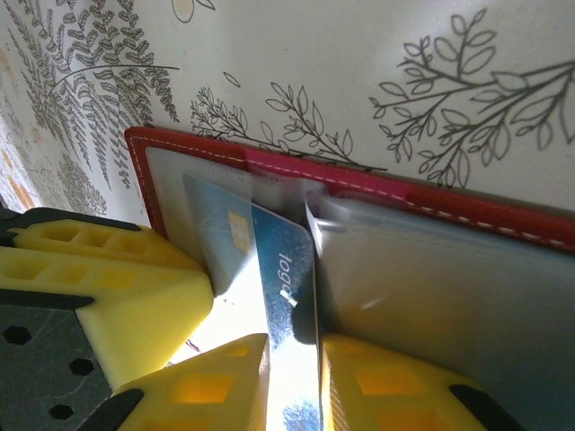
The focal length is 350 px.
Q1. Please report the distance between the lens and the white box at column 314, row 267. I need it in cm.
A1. white box not found

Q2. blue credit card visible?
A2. yes

